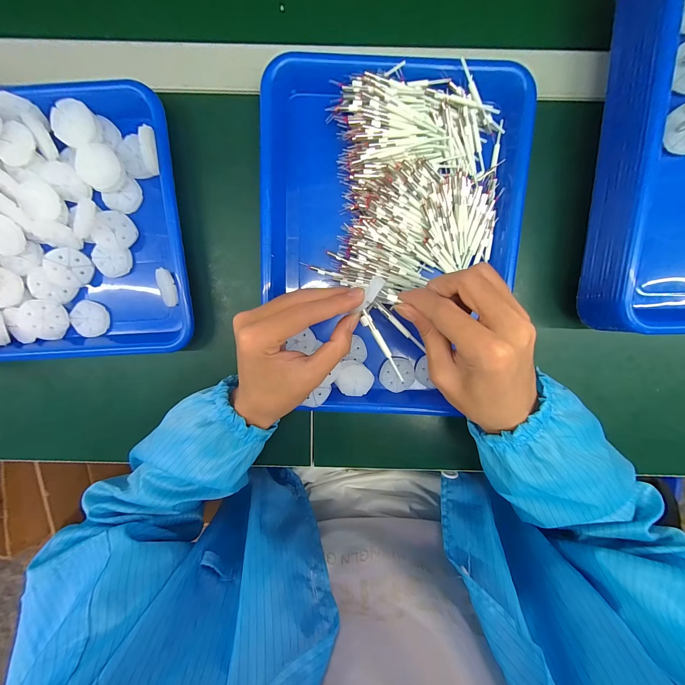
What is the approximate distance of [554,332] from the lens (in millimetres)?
341

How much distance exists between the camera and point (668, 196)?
0.881 ft

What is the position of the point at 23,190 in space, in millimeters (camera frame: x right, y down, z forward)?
(-301, -143, 288)

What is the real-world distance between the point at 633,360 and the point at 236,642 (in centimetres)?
45.5

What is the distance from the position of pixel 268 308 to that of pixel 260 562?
219 mm

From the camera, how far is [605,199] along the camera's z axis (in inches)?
10.56

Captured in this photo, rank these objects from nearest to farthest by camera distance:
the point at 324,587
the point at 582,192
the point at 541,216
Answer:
1. the point at 324,587
2. the point at 582,192
3. the point at 541,216

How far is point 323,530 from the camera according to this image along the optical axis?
1.058 feet

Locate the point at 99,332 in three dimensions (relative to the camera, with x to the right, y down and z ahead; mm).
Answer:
(-264, -11, 330)

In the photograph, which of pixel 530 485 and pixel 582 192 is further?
pixel 582 192

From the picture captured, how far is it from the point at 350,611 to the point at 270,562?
77mm

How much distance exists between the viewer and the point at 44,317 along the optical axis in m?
0.310

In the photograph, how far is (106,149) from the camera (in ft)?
0.948

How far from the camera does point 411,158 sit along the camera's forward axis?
27.2cm

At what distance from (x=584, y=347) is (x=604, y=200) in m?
0.152

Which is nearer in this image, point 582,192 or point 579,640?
point 579,640

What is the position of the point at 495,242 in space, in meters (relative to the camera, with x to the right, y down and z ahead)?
(0.158, -0.102, 0.306)

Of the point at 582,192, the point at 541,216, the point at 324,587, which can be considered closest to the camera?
the point at 324,587

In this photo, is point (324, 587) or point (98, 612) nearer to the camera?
point (98, 612)

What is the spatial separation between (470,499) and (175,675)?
0.288 m

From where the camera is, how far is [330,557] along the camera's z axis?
0.970 ft

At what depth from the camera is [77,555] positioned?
0.820 ft

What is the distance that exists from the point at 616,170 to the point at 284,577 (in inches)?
17.60
